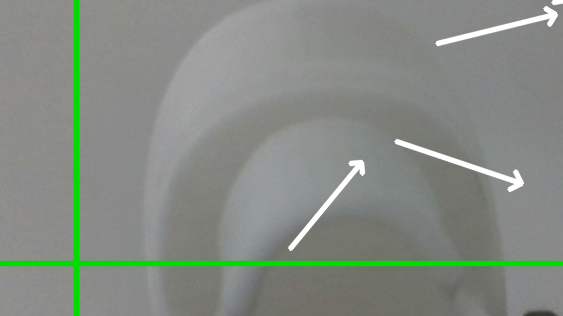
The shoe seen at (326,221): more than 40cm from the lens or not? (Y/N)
N
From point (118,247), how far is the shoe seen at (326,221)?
approximately 6.5cm
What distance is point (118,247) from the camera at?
approximately 23.3cm
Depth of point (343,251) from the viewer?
approximately 20.8cm
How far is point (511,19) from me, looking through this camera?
approximately 22.8cm
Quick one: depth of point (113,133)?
approximately 22.7cm
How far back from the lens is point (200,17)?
approximately 22.5cm
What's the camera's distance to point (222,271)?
approximately 22.4cm
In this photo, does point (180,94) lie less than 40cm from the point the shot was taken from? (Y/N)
Y
